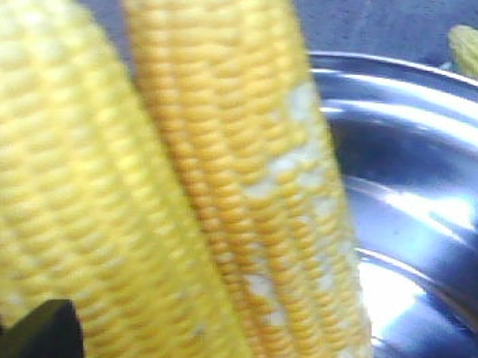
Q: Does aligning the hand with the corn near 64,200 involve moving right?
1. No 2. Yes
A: 1
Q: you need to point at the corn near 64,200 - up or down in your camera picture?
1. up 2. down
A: 1
